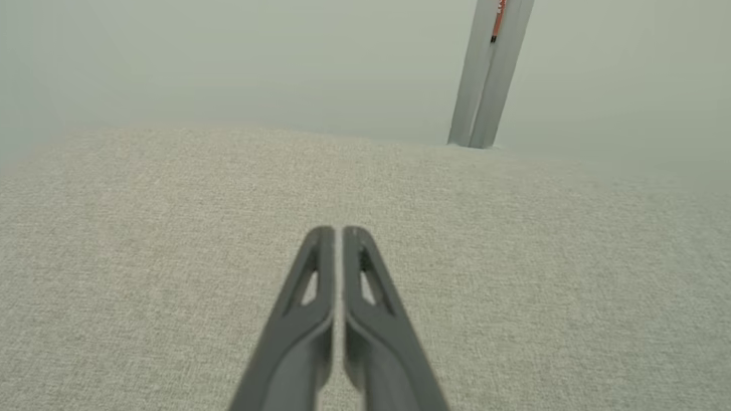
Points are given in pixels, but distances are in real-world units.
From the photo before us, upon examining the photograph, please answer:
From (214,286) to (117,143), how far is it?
236 mm

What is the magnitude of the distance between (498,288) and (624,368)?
0.074 m

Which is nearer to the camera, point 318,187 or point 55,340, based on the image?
point 55,340

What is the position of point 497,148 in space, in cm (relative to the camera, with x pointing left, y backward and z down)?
(-21.8, -83.1, -9.5)

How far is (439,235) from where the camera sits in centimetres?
33.2

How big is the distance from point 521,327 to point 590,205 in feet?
0.554

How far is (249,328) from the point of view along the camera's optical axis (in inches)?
9.68

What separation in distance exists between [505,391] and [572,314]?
74mm

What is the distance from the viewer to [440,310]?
0.891 ft

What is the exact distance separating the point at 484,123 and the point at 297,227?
0.561 meters

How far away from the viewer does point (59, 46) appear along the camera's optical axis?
2.350ft

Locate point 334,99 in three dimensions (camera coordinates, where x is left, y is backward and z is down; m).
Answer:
(0.049, -0.776, -0.168)

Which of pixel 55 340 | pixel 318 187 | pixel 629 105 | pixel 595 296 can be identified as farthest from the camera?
pixel 629 105

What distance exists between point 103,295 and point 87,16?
0.617 m

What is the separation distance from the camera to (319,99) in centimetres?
77.5

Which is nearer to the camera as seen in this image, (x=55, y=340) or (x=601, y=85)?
(x=55, y=340)

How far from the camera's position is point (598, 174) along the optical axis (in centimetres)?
45.7

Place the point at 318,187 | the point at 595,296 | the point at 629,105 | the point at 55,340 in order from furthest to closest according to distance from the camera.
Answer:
the point at 629,105 > the point at 318,187 > the point at 595,296 > the point at 55,340

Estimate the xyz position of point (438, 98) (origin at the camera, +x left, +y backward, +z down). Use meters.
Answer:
(-0.115, -0.781, -0.168)

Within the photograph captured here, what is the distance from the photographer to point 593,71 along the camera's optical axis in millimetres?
766

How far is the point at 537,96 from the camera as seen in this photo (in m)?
0.785

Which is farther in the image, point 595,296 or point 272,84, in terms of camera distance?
point 272,84

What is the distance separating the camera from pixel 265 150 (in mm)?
432
